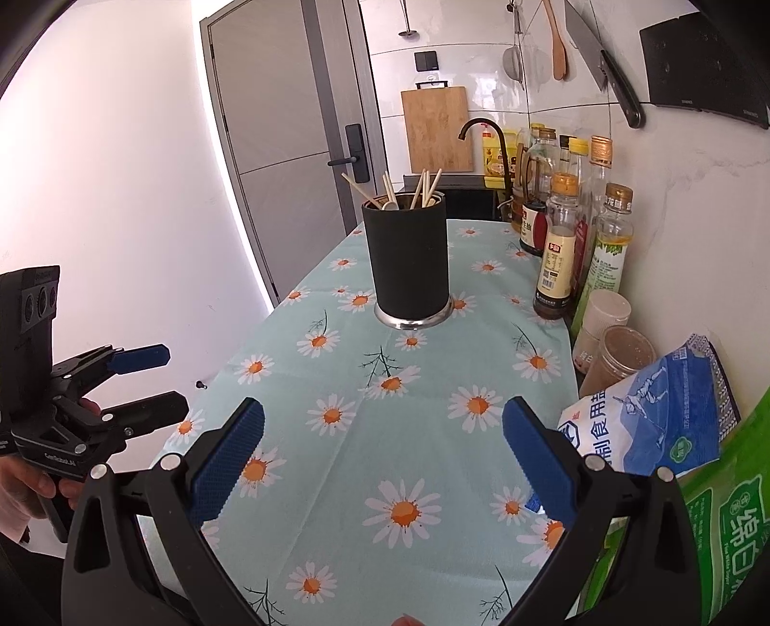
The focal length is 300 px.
I'd like the real length of the dark cup, please. Roughly is fine. 0.19 m
Not the length, the width: how wide is the dark cup? Roughly is fine. 0.10 m
How far off is the dark cup from whoever took this picture? Roughly is fine. 0.34 m
